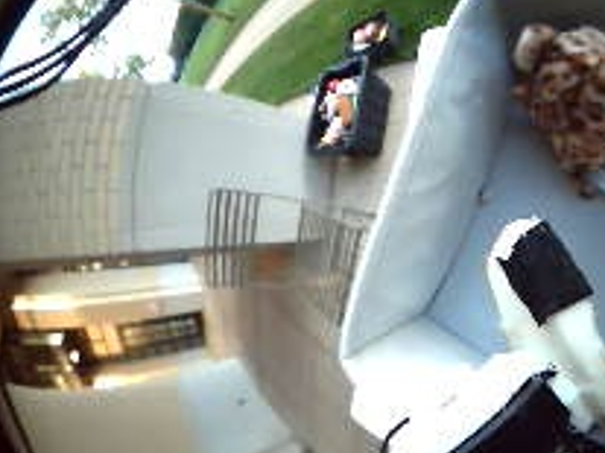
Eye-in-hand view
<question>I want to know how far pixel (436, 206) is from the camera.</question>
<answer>Around 150 mm.</answer>
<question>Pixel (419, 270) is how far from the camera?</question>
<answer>Around 177 mm.</answer>
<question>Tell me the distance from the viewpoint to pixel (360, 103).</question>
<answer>Around 1002 mm.</answer>
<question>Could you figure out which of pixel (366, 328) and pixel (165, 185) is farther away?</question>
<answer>Pixel (165, 185).</answer>
